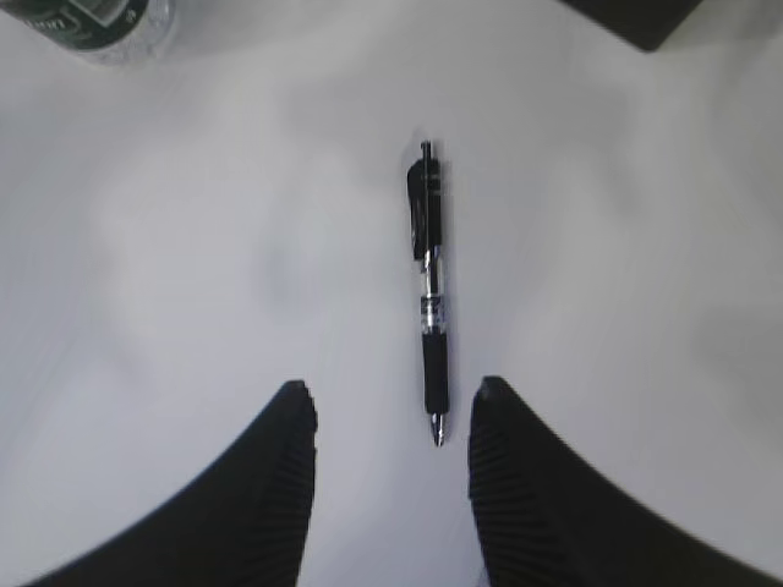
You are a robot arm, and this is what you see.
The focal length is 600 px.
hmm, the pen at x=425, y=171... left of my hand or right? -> right
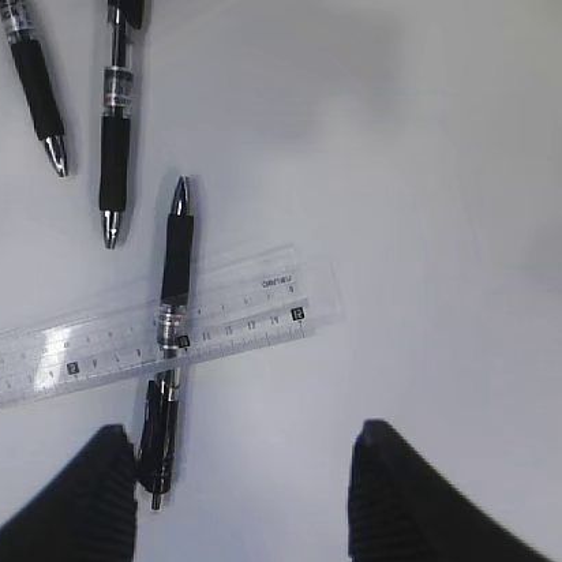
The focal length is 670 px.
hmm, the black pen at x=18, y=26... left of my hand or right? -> left
